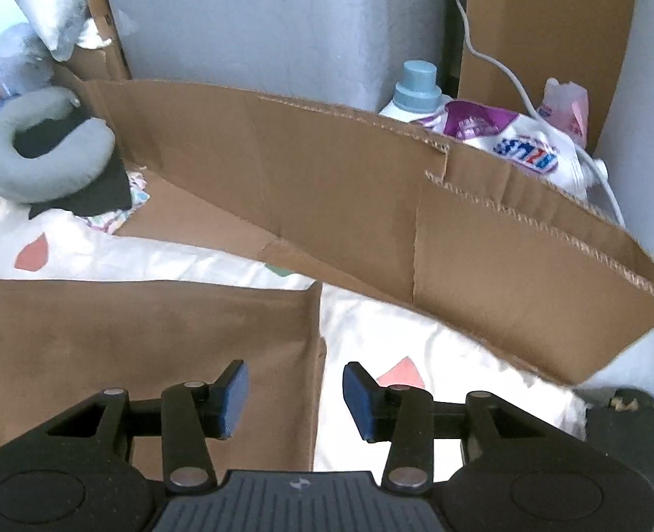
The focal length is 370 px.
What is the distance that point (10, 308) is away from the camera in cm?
41.7

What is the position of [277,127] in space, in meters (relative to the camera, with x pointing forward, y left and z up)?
(0.389, 0.053, 0.152)

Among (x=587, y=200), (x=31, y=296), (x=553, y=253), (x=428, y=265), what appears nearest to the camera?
(x=553, y=253)

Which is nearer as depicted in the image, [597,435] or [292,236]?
[597,435]

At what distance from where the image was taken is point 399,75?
1.394ft

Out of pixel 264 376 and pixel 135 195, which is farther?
pixel 135 195

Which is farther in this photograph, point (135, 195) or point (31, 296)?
point (135, 195)

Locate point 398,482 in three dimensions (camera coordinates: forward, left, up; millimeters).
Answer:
(54, -13, -36)

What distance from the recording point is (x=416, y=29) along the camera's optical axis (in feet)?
1.390

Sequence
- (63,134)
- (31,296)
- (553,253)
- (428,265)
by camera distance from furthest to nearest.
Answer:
(63,134) > (31,296) > (428,265) > (553,253)

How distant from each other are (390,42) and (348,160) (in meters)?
0.172

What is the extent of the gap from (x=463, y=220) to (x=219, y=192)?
401mm

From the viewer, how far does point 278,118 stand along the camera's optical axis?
1.239 ft

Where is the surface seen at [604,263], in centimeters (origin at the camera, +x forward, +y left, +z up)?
(20.8, -19.4, 0.4)

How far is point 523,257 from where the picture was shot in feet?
0.869

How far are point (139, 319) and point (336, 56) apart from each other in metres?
0.385

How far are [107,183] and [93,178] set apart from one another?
0.112 ft

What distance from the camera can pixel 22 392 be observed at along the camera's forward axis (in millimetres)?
353

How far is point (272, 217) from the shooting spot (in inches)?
20.27

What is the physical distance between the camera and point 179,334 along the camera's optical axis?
0.405 meters

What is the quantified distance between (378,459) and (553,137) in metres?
0.338

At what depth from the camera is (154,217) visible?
0.588 m

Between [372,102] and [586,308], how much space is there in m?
0.318
